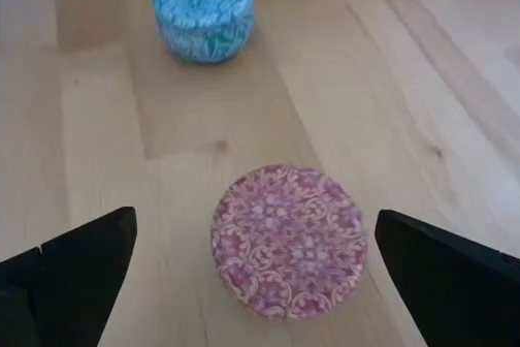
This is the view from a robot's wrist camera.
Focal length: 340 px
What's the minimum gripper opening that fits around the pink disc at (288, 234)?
2.4 in or so.
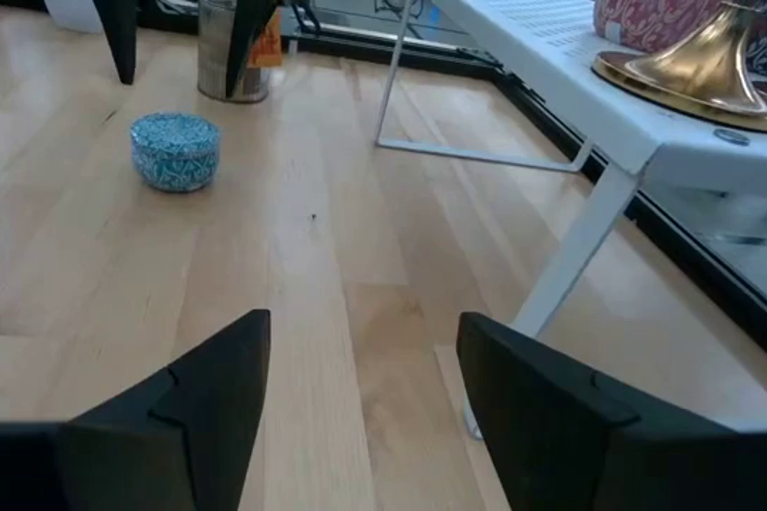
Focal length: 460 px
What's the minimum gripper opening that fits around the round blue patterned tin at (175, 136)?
2.3 in or so.
